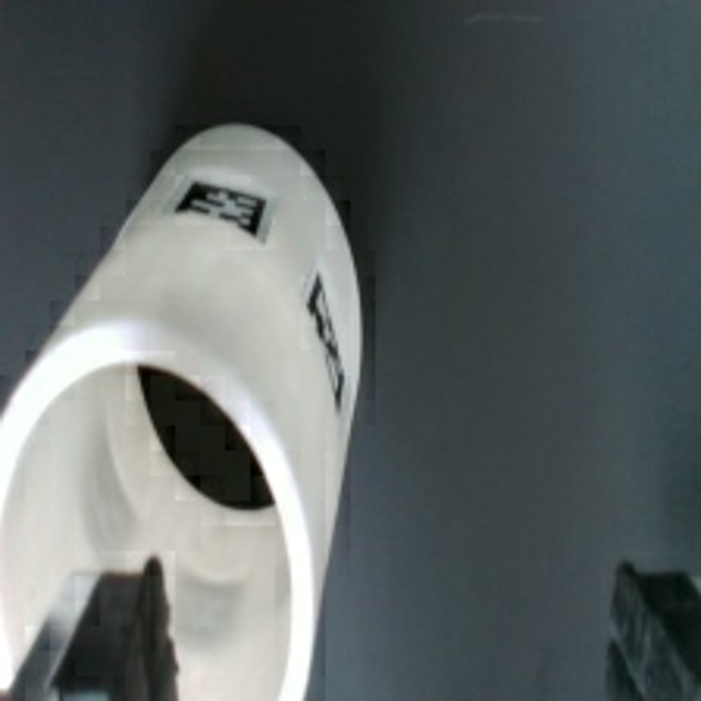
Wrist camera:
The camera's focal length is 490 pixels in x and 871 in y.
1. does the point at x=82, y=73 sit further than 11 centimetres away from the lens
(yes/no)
Yes
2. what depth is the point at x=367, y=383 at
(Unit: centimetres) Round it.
About 19 centimetres.
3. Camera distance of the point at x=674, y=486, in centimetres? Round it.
About 20 centimetres.
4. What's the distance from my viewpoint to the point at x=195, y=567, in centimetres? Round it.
That's 16 centimetres.
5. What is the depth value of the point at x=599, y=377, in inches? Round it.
Close to 8 inches.
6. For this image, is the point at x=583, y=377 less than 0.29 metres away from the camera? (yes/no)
Yes
